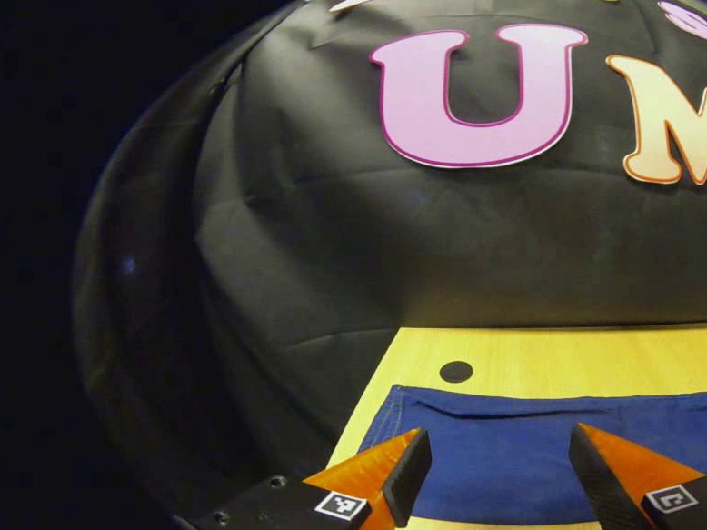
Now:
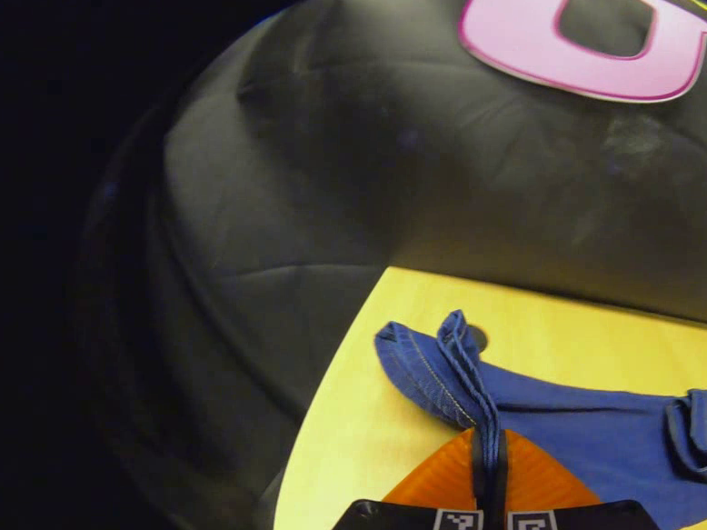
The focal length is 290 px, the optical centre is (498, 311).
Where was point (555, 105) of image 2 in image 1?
[471, 185]
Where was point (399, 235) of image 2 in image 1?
[401, 303]
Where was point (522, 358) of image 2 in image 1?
[499, 385]
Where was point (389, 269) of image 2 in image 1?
[401, 330]
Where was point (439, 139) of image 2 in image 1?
[403, 231]
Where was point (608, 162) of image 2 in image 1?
[528, 216]
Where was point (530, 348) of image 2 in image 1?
[506, 377]
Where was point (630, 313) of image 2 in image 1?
[605, 331]
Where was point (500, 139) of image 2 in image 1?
[443, 222]
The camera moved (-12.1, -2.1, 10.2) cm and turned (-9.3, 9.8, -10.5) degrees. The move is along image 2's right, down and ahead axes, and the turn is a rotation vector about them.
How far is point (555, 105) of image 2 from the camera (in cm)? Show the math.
In image 1: (471, 185)
Lens distortion: too large to triangulate
Depth by eye ≈ 24.0 cm
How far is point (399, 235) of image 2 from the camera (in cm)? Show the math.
In image 1: (401, 303)
Lens distortion: too large to triangulate
Depth by eye ≈ 37.7 cm
